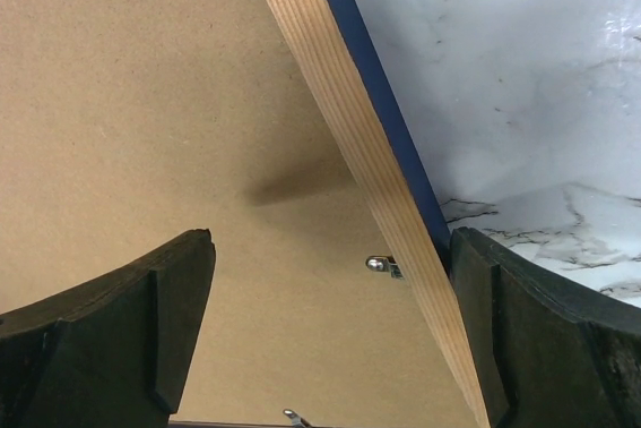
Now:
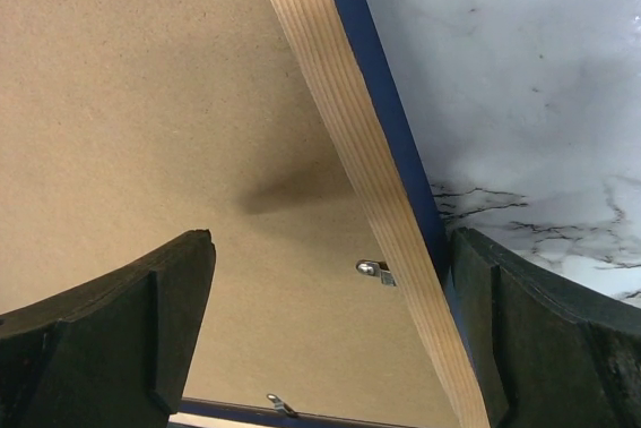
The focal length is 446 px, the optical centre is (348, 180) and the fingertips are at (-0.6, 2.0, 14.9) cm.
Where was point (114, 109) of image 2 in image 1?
[126, 125]
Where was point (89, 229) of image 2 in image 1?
[102, 248]
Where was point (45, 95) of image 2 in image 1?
[60, 117]
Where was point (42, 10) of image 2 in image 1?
[58, 35]
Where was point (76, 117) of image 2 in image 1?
[90, 136]
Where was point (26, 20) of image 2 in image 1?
[42, 46]
